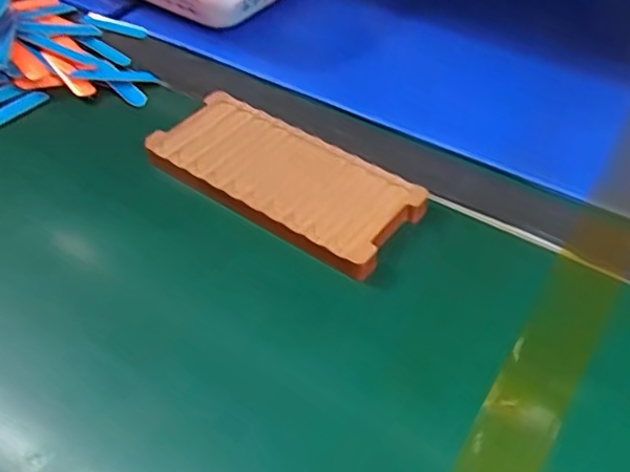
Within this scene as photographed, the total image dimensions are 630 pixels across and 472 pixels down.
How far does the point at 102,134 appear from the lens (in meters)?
0.483

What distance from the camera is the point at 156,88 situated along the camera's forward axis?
1.665 feet

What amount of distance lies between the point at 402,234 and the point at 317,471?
1.107ft

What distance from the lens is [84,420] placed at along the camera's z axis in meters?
0.566

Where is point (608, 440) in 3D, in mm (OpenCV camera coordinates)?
(133, 93, 297)

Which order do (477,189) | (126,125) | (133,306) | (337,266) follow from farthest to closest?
(133,306), (126,125), (477,189), (337,266)

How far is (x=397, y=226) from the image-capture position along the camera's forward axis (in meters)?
0.398

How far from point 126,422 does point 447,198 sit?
14.28 inches

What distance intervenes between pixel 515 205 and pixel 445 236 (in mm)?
50

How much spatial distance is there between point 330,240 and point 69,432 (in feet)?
1.039

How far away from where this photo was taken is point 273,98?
48.3cm

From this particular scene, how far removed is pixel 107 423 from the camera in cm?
58.2

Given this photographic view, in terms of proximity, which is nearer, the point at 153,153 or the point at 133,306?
the point at 153,153

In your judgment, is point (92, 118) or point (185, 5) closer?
point (92, 118)

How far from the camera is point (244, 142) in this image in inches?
17.34

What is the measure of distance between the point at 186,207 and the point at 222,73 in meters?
0.112

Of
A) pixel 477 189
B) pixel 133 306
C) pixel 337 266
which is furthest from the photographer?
pixel 133 306

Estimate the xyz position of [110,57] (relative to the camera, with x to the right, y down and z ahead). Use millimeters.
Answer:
(-156, -137, 520)

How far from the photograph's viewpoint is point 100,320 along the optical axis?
520mm

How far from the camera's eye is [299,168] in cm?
41.8

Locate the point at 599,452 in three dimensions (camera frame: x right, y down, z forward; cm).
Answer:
(12.7, 9.7, 29.3)

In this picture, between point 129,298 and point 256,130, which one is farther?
point 129,298

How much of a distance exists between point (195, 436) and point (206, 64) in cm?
34.4
